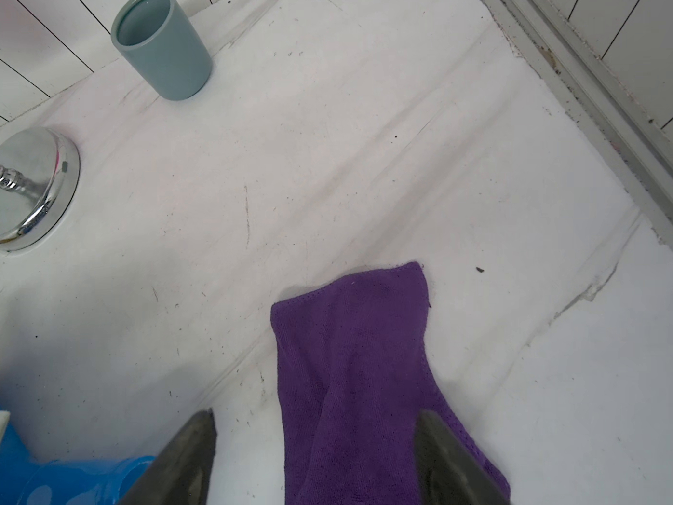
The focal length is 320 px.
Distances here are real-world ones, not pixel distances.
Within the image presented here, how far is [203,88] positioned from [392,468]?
0.390 m

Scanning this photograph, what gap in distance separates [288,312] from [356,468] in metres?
0.105

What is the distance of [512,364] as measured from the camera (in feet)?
0.740

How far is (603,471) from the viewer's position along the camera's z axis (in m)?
0.202

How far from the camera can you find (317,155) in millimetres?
305

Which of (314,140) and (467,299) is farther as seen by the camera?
(314,140)

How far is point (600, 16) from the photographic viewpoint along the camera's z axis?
276 mm

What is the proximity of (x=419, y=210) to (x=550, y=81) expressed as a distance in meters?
0.153

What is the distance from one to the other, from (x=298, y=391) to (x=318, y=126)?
224 mm

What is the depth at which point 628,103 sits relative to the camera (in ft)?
0.890

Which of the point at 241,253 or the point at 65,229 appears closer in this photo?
the point at 241,253

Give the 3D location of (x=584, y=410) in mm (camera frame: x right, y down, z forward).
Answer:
(151, 90, 212)

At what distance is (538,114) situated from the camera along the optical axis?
275 mm

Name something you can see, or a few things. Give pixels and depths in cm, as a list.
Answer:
- cloth [355, 382]: 22.8 cm

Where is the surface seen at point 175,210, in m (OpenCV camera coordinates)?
(-0.167, -0.041, 0.322)

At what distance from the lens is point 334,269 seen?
26.9 cm

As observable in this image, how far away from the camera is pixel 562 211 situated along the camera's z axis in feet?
0.817

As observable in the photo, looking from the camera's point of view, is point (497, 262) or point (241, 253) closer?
point (497, 262)
